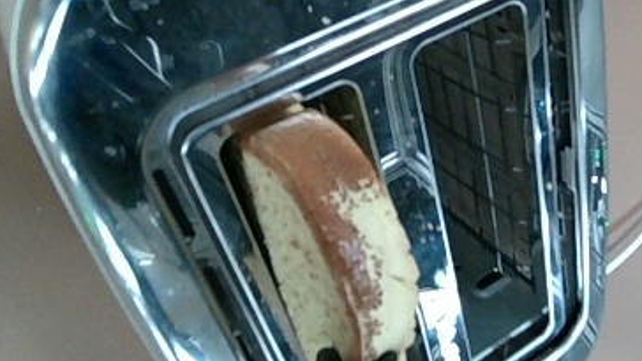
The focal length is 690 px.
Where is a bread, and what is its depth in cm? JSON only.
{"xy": [335, 240], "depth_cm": 12.5}
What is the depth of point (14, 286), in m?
0.327
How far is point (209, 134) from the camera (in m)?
0.148
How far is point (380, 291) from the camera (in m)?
0.131
